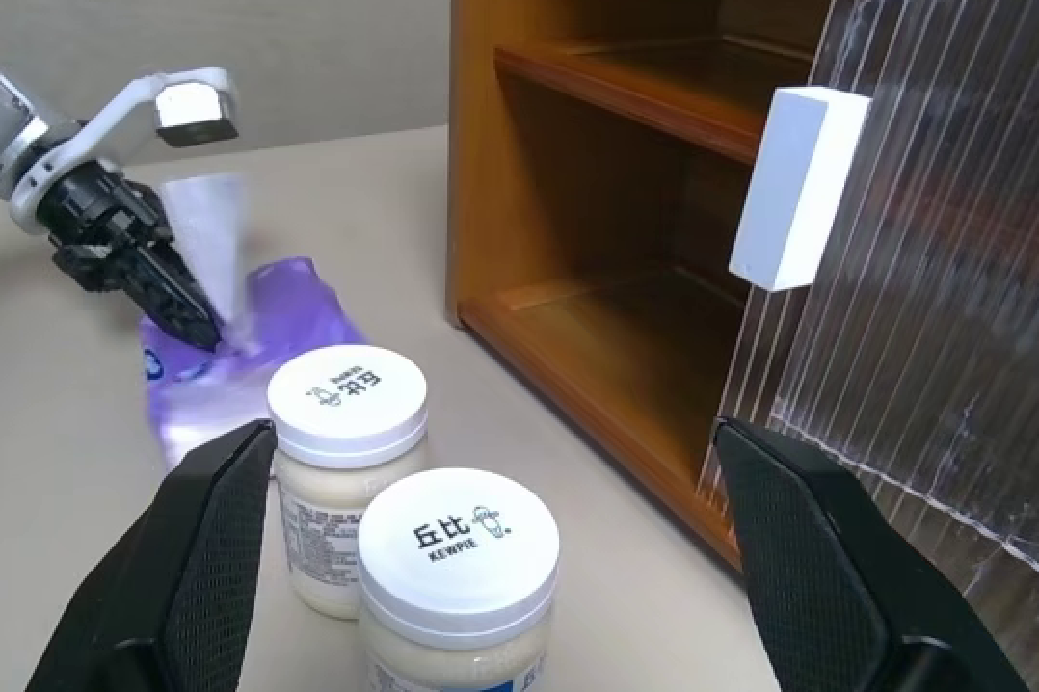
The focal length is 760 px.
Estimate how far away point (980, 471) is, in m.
0.212
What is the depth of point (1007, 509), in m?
0.209
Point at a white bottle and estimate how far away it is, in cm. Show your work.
Pixel: (457, 546)
Endpoints: (359, 624), (548, 624)
Apparent size = 548 - 359 = 189 px
Physical size ~ 5.2 cm
Distance = focal length * physical size / apparent size = 760 * 5.2 / 189 = 20.9 cm
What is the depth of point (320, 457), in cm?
25.2
